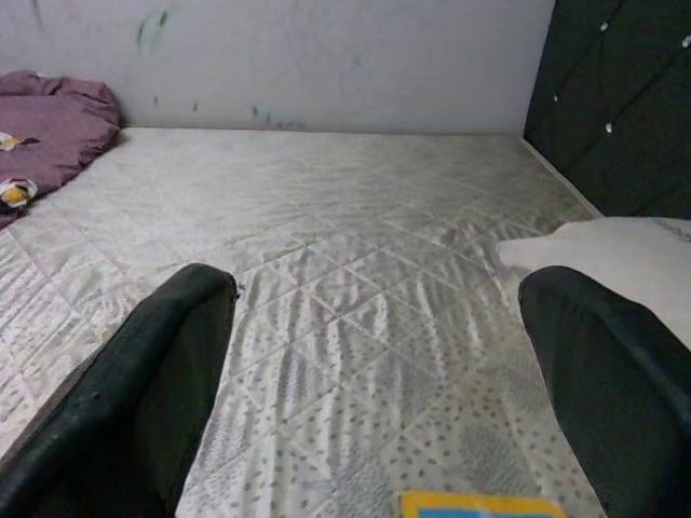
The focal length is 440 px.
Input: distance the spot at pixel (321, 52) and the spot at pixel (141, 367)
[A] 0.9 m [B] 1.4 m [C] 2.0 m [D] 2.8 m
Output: B
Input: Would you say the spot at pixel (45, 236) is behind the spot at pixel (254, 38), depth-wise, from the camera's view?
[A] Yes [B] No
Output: B
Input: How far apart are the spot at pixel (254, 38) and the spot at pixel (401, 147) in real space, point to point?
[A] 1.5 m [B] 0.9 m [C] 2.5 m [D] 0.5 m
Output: D
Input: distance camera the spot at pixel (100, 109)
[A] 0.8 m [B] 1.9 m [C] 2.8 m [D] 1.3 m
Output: D
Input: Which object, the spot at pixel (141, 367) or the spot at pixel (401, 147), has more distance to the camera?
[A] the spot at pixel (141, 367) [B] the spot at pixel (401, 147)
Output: B
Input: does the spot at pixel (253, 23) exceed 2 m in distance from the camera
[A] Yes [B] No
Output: B
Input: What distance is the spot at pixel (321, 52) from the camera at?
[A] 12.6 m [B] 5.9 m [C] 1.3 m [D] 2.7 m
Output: C
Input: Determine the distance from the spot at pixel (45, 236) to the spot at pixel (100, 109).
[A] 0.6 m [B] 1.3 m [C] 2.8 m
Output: A
